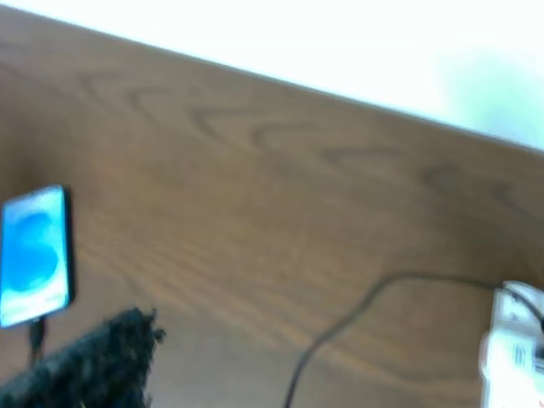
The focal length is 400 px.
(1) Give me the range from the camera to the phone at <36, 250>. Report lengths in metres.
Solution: Roughly 0.456m.
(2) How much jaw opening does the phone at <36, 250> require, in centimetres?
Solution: I'd say 8.1cm.
